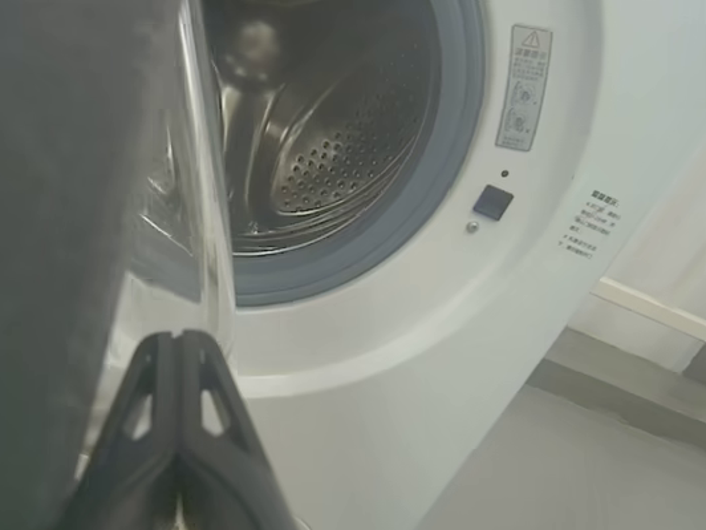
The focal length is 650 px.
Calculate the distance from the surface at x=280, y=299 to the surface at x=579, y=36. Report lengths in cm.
27.9cm
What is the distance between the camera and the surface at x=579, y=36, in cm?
47.7cm
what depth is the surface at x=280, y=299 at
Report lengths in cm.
53.7cm
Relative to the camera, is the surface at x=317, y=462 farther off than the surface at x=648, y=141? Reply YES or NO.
YES
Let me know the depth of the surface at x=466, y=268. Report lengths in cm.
54.2cm
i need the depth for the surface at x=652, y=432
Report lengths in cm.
159.5cm
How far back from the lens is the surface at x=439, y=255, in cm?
53.7cm
